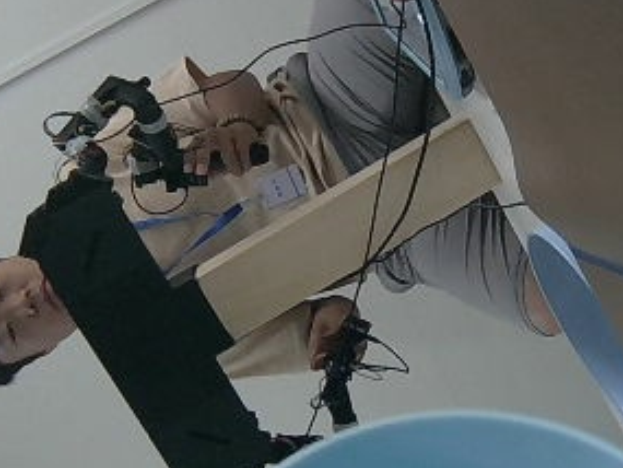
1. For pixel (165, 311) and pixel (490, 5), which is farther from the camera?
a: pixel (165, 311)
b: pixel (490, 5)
a
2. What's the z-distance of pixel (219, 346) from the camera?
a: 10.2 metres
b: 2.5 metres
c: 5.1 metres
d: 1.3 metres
d
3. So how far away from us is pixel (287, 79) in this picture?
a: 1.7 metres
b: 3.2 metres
a
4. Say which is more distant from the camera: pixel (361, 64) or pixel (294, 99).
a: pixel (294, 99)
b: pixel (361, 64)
a
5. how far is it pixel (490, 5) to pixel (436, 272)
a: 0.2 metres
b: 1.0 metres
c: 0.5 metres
b
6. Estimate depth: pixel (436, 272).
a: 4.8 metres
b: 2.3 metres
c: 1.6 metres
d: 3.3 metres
c
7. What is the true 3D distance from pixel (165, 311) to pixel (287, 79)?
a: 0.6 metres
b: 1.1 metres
a
